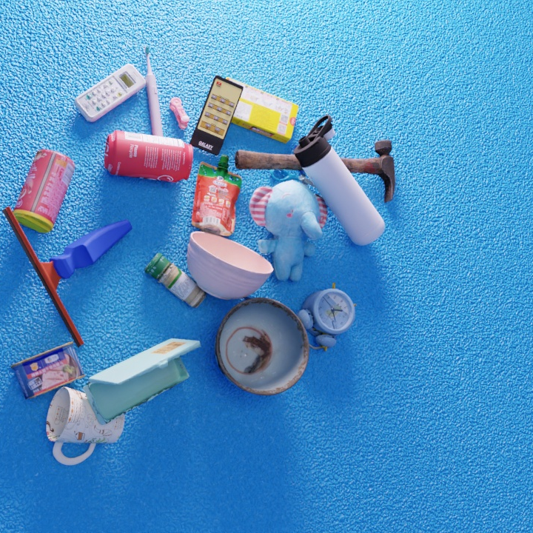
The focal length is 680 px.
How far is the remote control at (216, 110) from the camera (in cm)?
123.2
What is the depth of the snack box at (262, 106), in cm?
127.8
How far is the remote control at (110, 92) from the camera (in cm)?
119.7
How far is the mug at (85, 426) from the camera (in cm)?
103.6
